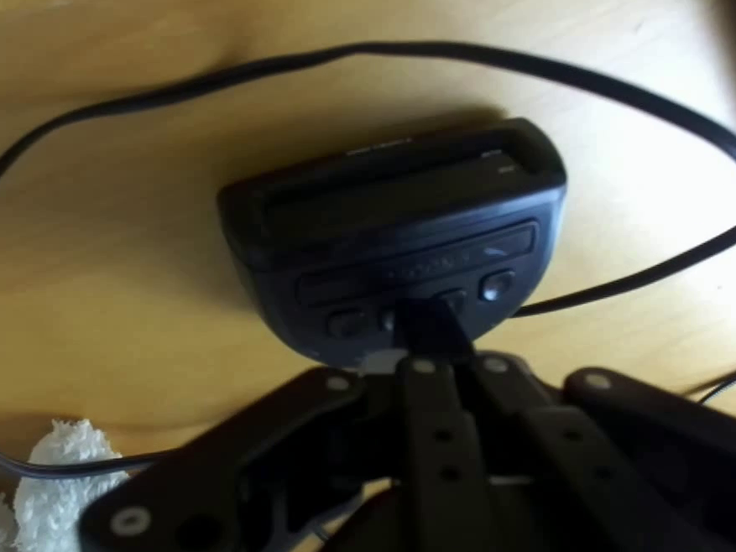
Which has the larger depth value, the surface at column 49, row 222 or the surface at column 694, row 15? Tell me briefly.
That would be the surface at column 694, row 15.
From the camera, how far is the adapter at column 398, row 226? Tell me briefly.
That's 6.4 inches.
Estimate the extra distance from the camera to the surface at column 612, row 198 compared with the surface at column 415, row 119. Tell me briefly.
1.4 inches farther.
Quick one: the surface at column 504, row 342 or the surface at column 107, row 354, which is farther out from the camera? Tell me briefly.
It's the surface at column 504, row 342.
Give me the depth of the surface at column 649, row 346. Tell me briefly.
Around 10.7 inches.
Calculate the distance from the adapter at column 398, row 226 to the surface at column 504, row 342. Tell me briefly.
They're about 4.1 inches apart.
